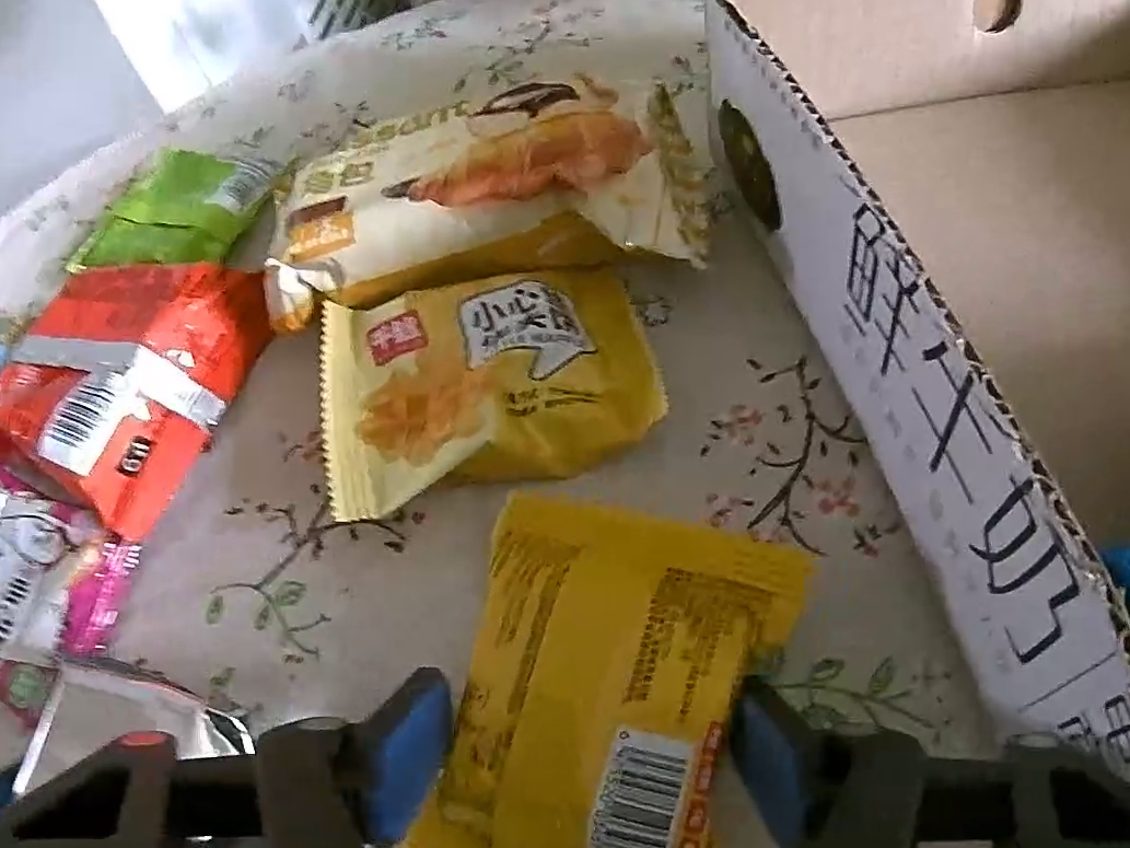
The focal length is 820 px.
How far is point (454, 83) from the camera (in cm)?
28.6
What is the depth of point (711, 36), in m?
0.177
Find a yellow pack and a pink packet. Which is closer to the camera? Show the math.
Yellow pack: at (620, 630), depth ≈ 13.7 cm
Pink packet: at (31, 581), depth ≈ 19.1 cm
Compare the depths: 13.7 < 19.1
Closer to the camera: yellow pack
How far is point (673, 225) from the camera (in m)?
0.186
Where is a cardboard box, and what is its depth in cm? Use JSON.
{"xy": [1027, 126], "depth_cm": 20.7}
